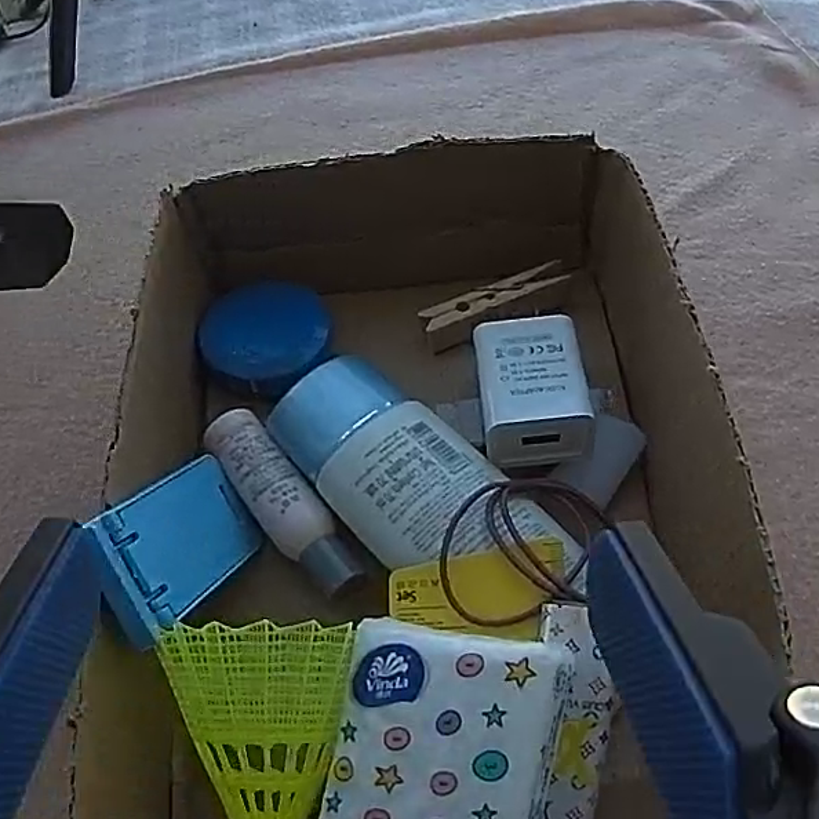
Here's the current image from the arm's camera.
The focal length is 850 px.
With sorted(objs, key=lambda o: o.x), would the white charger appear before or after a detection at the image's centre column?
after
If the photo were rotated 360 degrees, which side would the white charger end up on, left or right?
right
